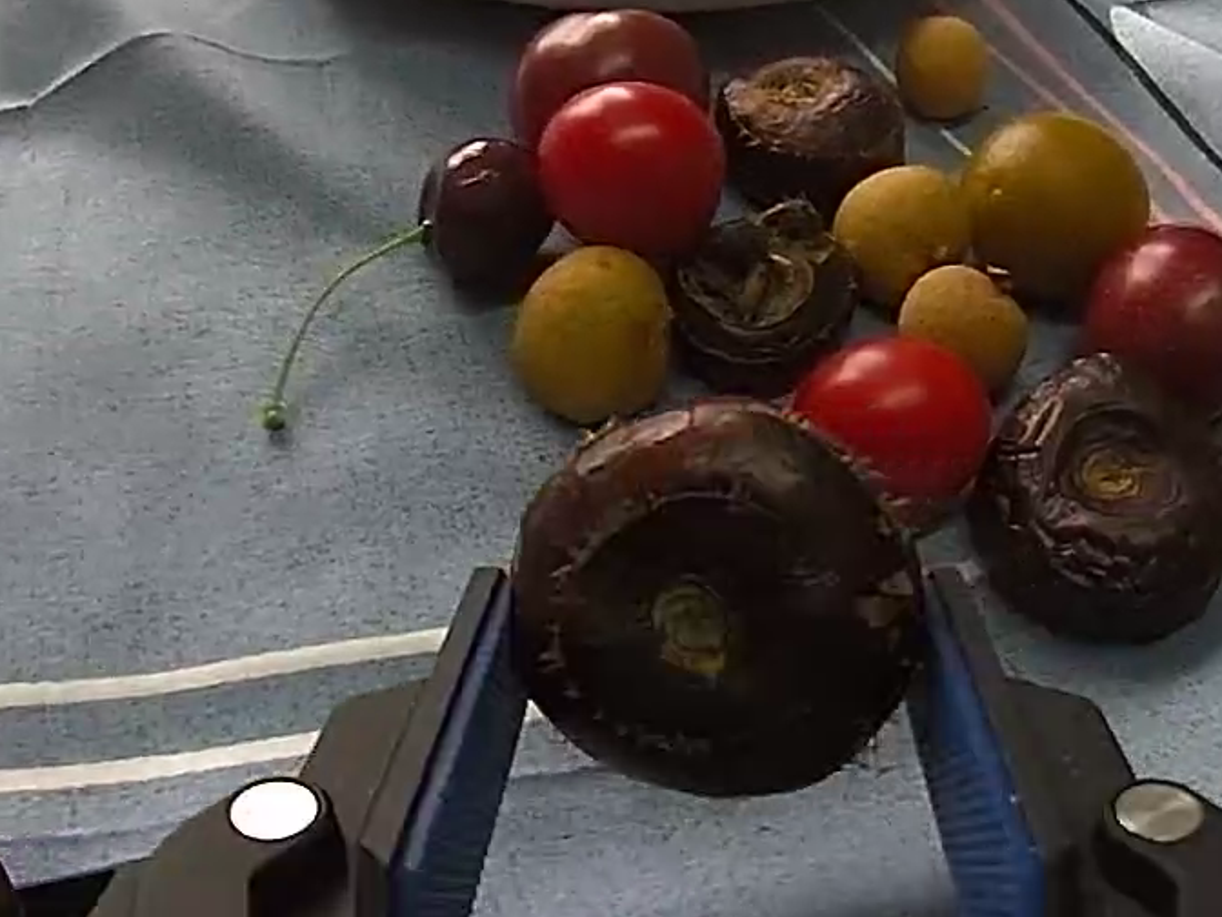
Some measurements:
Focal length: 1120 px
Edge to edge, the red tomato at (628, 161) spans 3 cm.
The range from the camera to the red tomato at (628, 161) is 19 cm.
